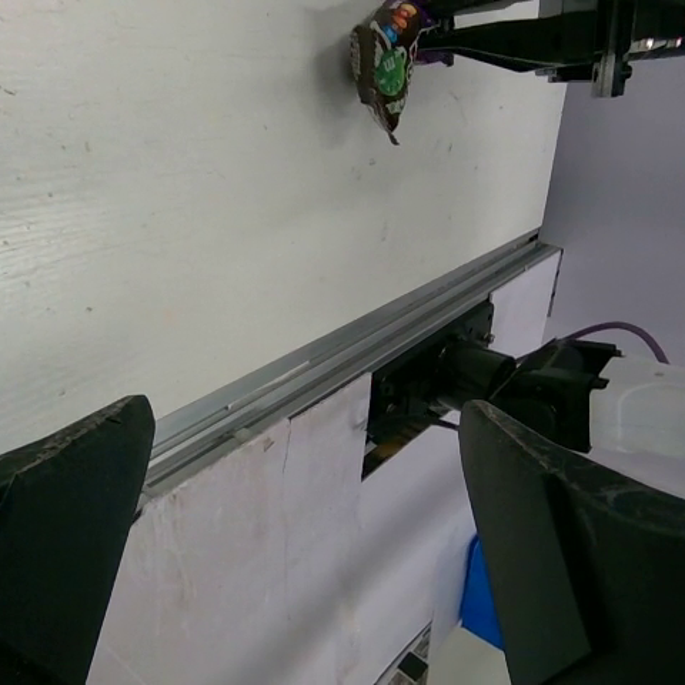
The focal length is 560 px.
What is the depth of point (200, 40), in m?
0.238
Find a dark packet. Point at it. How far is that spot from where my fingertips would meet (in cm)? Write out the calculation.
Where the fingertips would meet: at (303, 411), depth ≈ 14.9 cm
Dark packet: at (383, 42), depth ≈ 27.7 cm
Ahead = object depth - fingertip depth = 27.7 - 14.9 = 12.8 cm
Right of the fingertips ≈ 3.5 cm
Down from the fingertips ≈ -16.9 cm
Distance = √(ahead² + right² + down²) = √(12.8² + 3.5² + (-16.9)²) = 21.5 cm
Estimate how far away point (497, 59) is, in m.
0.295
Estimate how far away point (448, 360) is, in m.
0.494
